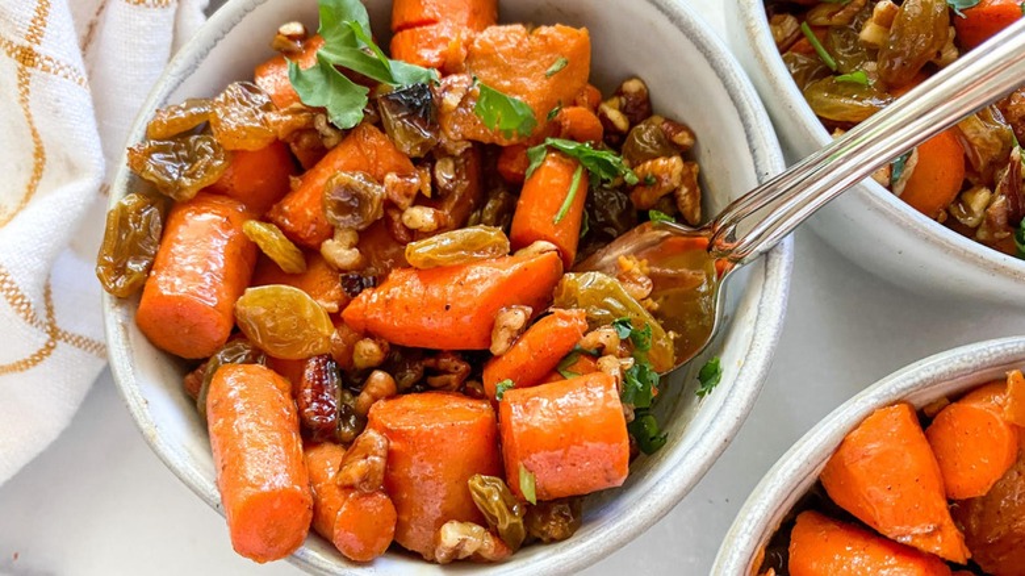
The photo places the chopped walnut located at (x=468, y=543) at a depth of 29.2 cm.
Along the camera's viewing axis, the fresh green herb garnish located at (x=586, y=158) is 31.9 cm out.
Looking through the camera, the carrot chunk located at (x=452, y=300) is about 30.3 cm away.
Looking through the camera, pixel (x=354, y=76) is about 32.0 cm away.
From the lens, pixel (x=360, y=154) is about 31.6 cm away.
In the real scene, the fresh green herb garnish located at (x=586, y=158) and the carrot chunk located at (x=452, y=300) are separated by 4.4 cm, point to point.
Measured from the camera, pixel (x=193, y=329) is 30.8 cm away.
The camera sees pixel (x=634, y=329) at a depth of 30.6 cm.
